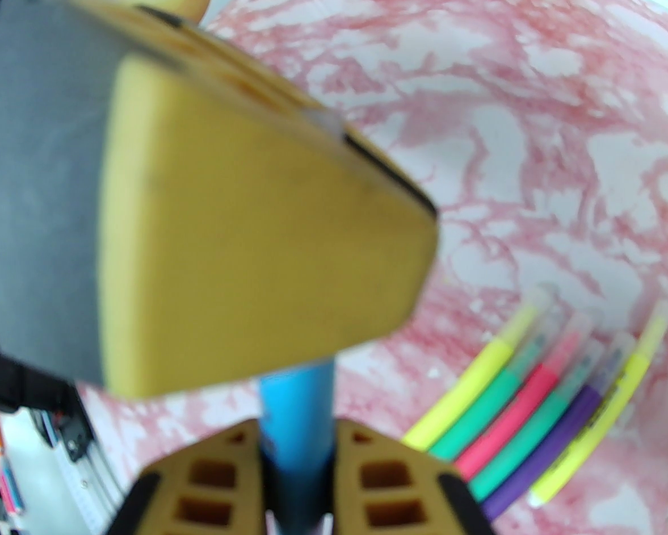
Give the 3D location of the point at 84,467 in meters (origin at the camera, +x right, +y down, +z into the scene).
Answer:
(-0.282, 0.239, 0.315)

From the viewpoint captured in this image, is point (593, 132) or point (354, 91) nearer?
point (593, 132)

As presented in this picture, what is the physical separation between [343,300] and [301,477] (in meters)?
0.05

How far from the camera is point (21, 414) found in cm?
42.6

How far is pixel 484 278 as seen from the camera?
0.685 feet

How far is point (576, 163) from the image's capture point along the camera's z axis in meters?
0.20

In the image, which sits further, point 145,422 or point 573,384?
point 145,422

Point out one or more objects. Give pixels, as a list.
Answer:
- held blue pen [297, 402]

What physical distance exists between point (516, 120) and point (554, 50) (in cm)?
8.7

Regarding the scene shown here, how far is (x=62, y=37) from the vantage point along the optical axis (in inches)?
0.91

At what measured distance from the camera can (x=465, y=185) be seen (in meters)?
0.23

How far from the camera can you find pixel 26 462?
39.1 centimetres

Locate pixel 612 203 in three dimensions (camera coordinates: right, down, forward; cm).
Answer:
(17.4, -3.7, 18.0)

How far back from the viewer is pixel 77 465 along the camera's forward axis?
32.2 centimetres

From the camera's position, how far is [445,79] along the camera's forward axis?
25.9 centimetres

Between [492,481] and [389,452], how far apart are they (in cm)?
13.5

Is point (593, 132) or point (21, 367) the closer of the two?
point (593, 132)

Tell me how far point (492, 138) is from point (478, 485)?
0.21 meters
